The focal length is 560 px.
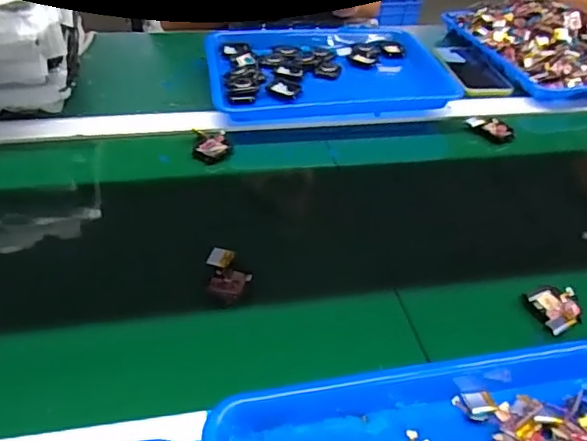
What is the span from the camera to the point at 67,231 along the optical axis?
0.786 m

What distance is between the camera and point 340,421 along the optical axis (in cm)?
40.7

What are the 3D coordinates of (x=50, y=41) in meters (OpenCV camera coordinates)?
(-0.264, -0.194, 0.608)

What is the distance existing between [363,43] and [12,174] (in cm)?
53.4

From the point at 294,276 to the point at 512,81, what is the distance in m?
0.644

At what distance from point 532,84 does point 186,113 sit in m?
0.491

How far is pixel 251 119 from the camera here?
704 mm

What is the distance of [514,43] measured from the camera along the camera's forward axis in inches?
34.39

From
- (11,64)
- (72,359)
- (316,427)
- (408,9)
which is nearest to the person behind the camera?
(316,427)

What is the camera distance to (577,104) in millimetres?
819

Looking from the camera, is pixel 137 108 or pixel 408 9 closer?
pixel 137 108

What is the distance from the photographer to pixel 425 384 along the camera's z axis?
43.6 cm

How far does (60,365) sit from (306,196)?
59.7 cm

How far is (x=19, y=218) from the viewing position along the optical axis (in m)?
0.768

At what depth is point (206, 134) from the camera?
0.682 m

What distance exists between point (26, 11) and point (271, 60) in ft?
1.071

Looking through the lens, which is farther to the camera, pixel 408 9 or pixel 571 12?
pixel 408 9

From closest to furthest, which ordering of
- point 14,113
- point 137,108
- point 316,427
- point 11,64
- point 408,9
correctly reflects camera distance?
1. point 316,427
2. point 11,64
3. point 14,113
4. point 137,108
5. point 408,9

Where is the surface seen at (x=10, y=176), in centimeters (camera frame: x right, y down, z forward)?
(-37.4, -5.8, 74.1)

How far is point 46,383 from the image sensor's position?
2.867ft

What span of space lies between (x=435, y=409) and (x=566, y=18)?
73.6 cm

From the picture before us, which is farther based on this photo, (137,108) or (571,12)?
(571,12)

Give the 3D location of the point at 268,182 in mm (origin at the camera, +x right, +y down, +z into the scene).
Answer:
(-53, -81, 1183)
